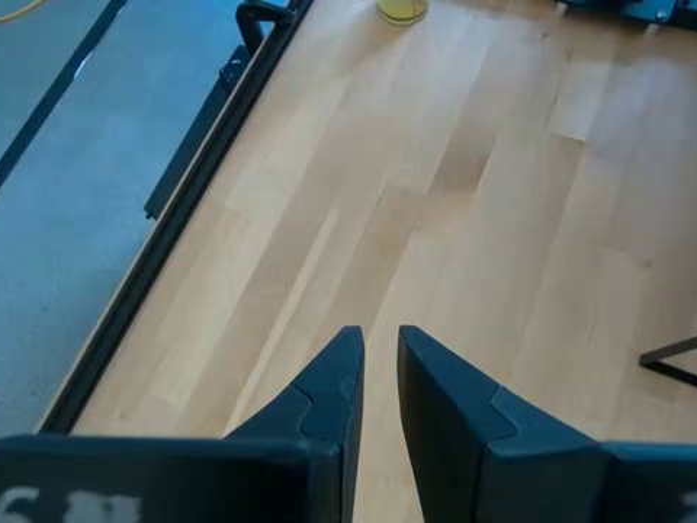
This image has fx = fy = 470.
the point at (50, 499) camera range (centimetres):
3.5
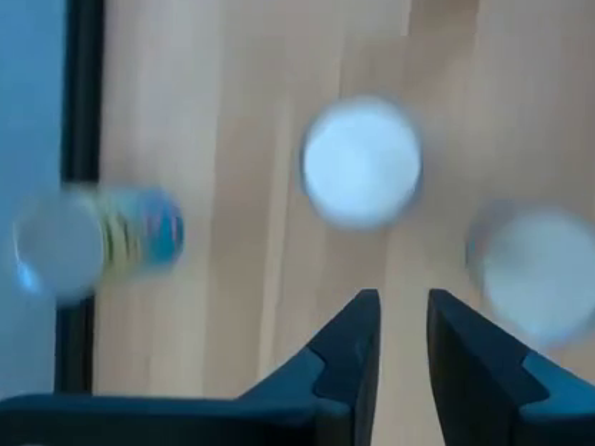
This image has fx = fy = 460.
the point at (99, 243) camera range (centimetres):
29.3
